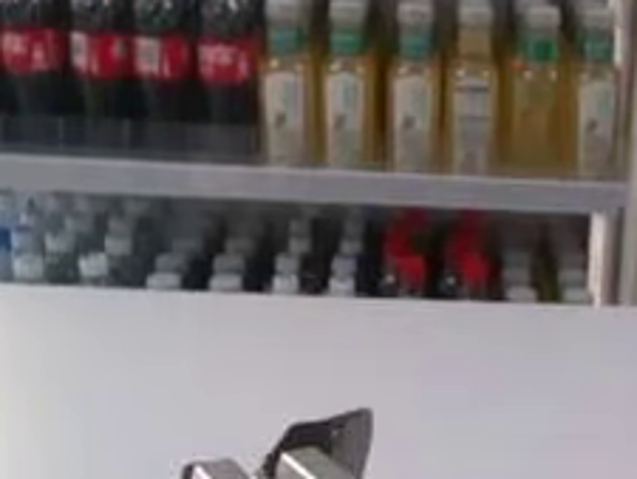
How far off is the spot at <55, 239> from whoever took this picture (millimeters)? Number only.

1254

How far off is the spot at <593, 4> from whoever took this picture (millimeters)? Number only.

1065

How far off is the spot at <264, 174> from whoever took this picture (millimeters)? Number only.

1103

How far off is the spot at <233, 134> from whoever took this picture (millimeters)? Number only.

1127

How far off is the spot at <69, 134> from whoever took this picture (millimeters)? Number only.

1151

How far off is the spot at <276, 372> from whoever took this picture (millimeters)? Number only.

502

